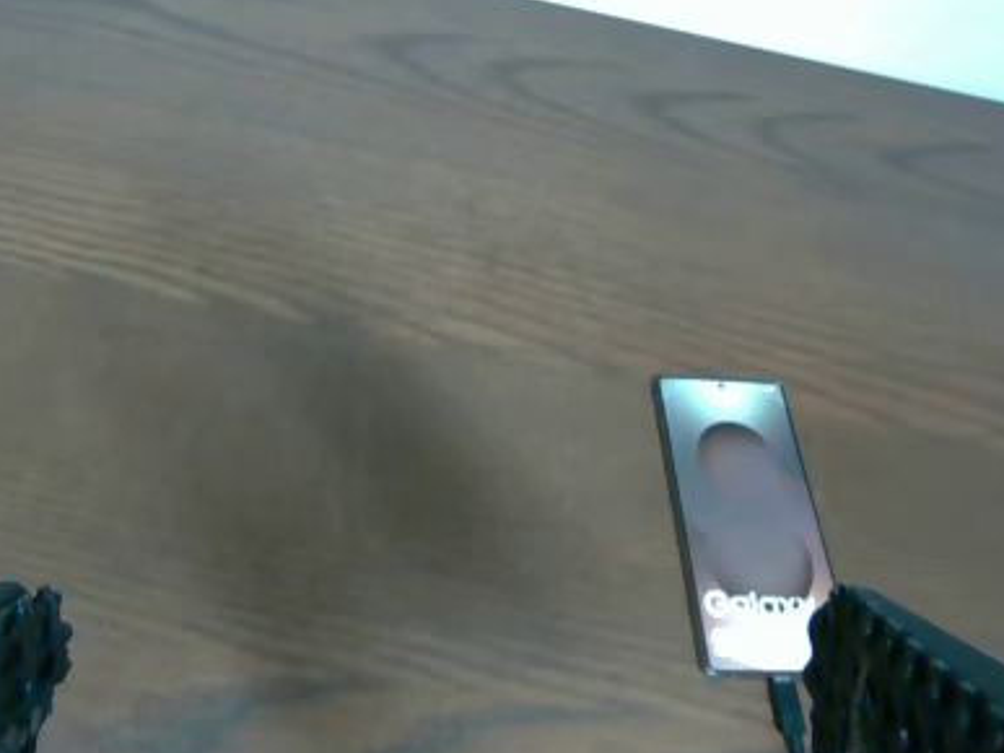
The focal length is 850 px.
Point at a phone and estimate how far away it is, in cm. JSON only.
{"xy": [745, 507], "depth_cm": 44.7}
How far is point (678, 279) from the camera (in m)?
0.532
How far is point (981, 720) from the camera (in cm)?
7.3
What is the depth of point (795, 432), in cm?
48.0
